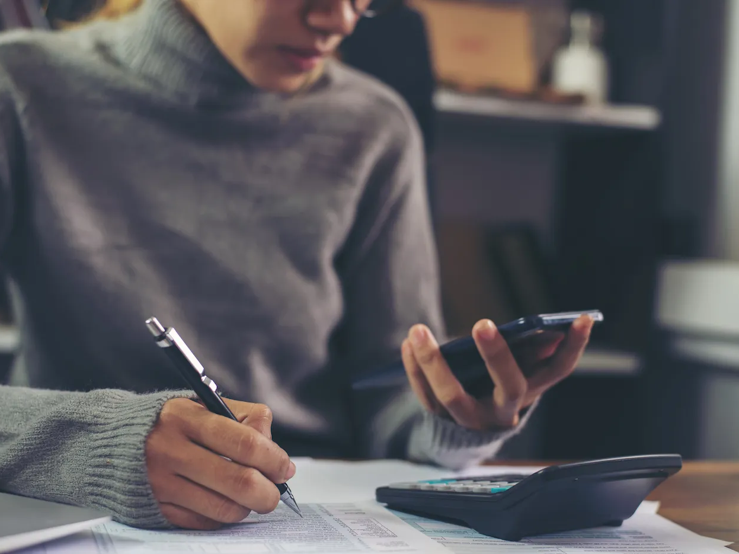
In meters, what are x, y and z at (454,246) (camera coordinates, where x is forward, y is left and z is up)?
(1.66, -0.18, 0.06)

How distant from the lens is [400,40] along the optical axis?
3.78ft

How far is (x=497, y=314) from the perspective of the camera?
161cm

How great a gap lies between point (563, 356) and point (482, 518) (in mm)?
175

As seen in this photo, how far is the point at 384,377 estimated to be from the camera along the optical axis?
28.6 inches

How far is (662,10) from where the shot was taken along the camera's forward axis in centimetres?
165

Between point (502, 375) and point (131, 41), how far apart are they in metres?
0.53

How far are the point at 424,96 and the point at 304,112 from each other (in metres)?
0.28

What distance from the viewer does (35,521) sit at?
16.8 inches

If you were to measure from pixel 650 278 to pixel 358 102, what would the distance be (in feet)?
2.75

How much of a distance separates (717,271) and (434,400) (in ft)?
2.85

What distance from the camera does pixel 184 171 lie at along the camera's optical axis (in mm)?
846

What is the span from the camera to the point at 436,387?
63cm

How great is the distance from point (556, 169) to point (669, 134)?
261mm

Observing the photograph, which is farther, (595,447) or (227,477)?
(595,447)

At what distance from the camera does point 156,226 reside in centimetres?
83

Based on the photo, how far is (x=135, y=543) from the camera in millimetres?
430

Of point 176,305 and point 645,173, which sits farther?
point 645,173

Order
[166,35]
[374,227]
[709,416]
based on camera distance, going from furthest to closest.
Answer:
[709,416], [374,227], [166,35]

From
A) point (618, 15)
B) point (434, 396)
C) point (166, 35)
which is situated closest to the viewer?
point (434, 396)

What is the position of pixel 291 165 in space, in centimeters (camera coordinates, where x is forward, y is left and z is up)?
(91, 9, 13)

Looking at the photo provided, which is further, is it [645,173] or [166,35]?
[645,173]

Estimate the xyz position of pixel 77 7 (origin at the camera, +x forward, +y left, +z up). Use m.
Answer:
(0.95, 0.35, 0.32)
